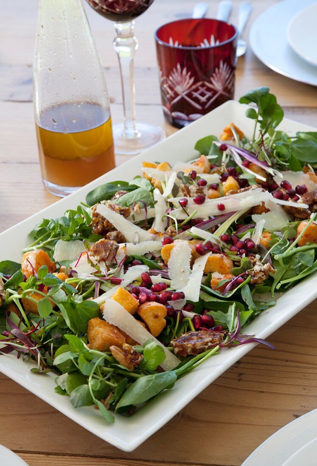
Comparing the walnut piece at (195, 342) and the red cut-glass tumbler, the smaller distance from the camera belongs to the walnut piece.
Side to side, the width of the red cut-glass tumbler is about 7.4 centimetres.
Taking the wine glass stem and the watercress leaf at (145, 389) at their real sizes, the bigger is the wine glass stem.
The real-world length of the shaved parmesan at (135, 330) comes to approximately 6.0 centimetres.
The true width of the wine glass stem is 1.2 centimetres.
